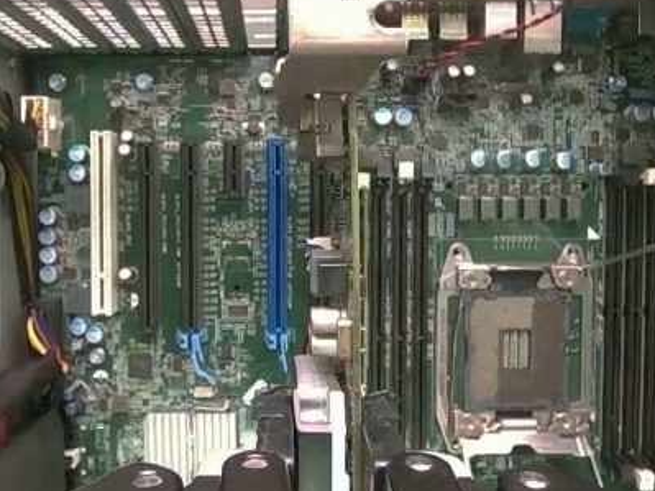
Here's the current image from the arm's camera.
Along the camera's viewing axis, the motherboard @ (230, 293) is 0.310 metres out.
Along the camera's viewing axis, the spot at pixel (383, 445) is 0.125 metres out.
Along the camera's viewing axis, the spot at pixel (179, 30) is 0.262 metres out.
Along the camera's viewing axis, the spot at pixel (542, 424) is 0.320 metres out.
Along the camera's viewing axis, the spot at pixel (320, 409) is 0.139 metres out.
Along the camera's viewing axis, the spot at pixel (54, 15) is 0.234 metres out.
